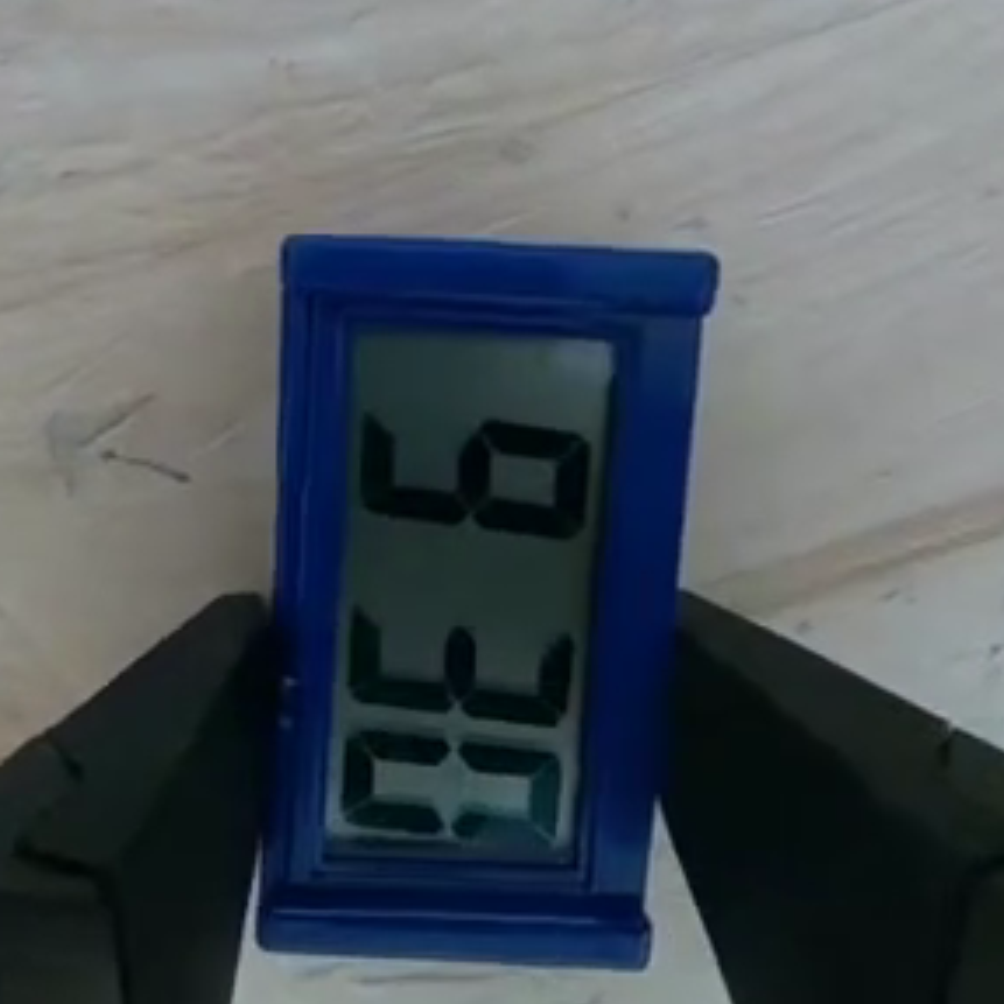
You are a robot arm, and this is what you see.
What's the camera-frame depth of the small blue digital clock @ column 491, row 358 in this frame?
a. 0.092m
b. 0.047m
a.
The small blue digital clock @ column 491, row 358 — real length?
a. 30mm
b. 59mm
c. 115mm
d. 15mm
b.
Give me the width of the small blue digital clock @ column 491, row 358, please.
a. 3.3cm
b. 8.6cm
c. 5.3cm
a.
